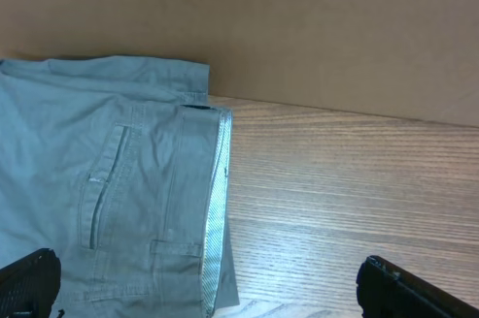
For the grey shorts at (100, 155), what's the left/right correction for the gripper, in m?

Left 0.114 metres

